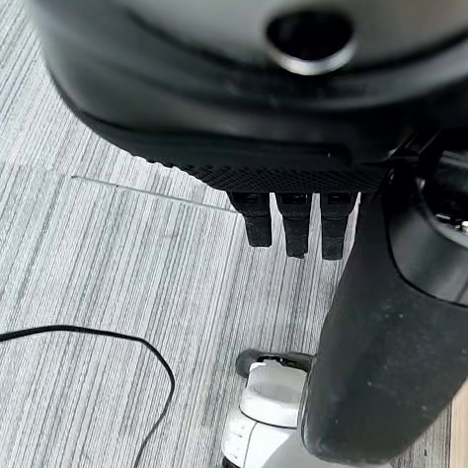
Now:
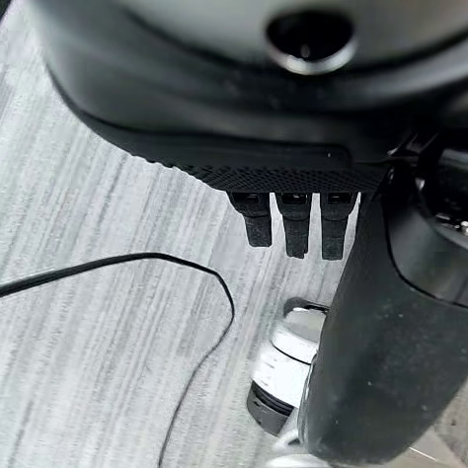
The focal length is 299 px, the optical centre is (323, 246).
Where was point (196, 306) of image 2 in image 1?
[138, 376]
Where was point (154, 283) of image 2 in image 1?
[86, 358]
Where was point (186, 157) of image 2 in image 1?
on the gripper
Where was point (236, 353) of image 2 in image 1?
[188, 422]
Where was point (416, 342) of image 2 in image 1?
on the gripper
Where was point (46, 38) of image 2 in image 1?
on the gripper
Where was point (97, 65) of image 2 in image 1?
on the gripper
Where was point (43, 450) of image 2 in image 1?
out of view
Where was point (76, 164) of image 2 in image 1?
out of view
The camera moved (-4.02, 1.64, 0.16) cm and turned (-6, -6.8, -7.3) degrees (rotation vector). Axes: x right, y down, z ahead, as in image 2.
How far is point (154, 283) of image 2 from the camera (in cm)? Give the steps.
Same point in image 1: (86, 358)
Lens distortion: small
Without the rotation = (86, 358) rotated by (6, 6.8, 7.3) degrees = (135, 291)
Shift in x = 135 − 154 = -19 px
Pixels from centre = 135 − 323 = -188 px
Depth = (focal length × move right − pixels from centre × move ahead) / shift = (299 × (-4.02) − (-188) × 0.16) / (-19) = (-1201.98 − (-30.08)) / (-19) = -1171.9 / (-19) = 61.7 cm
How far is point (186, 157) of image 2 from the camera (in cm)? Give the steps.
Same point in image 1: it moves with the camera, so can't triangulate
Depth by eye ≈ 6.2 cm
